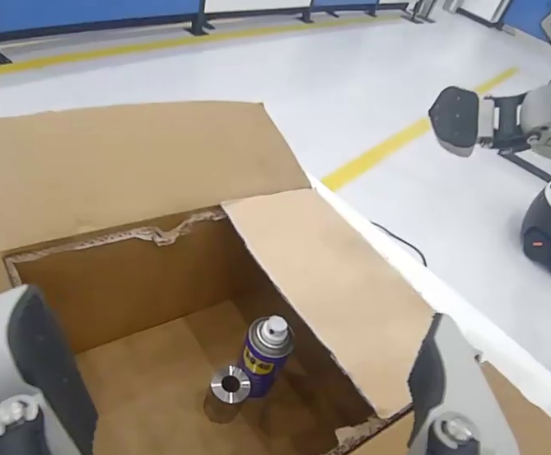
Query: What is the direct line distance between the blue spray can at (266, 356) and the surface at (493, 82) (feet)?
Result: 14.9 feet
Query: From the camera's point of view, is the surface at (324, 143) or the short metal cylinder at (230, 385) farther away?
Result: the surface at (324, 143)
Query: Is the surface at (487, 11) set back farther from the camera than the blue spray can at (266, 356)? Write 1 for yes and 0 for no.
Result: 1
